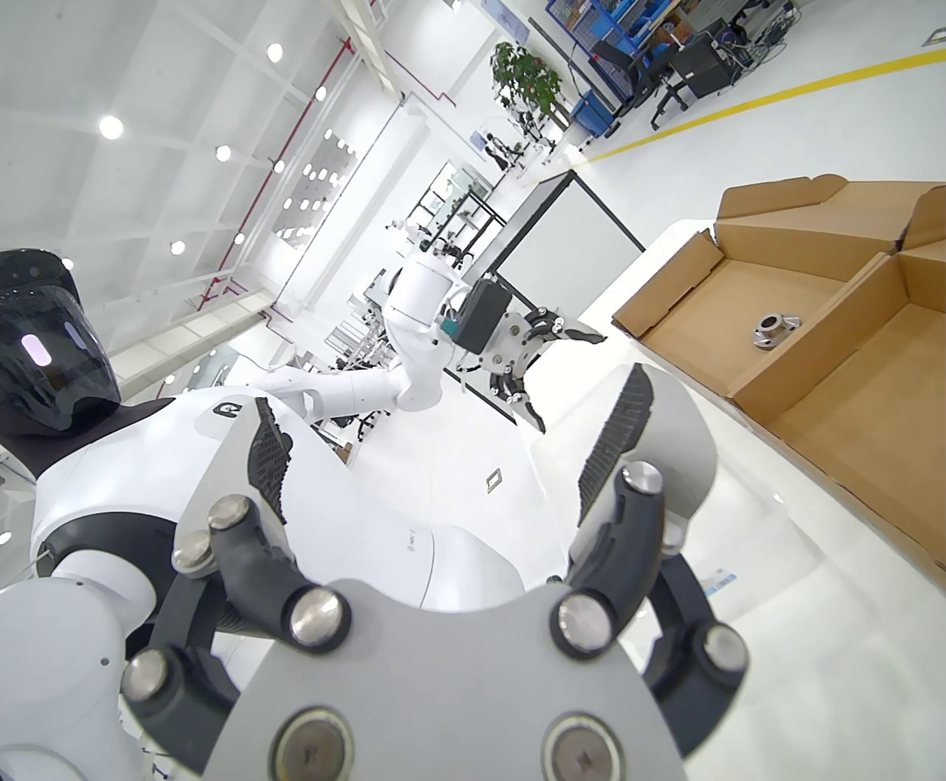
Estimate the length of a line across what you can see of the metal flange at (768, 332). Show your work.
True size ≈ 5.9 cm
Endpoints: (754, 346), (789, 314)
Size in the image = √((789 − 754)² + (346 − 314)²) = 47 px
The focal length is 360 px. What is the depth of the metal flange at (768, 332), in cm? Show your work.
Distance from the camera = focal length × true size ÷ size in the image = 360 × 5.9 ÷ 47 = 45.2 cm
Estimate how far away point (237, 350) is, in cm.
588.0
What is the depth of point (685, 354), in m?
0.548
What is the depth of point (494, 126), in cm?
520.4
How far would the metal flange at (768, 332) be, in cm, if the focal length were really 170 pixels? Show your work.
Distance from the camera = focal length × true size ÷ size in the image = 170 × 5.9 ÷ 47 = 21.3 cm
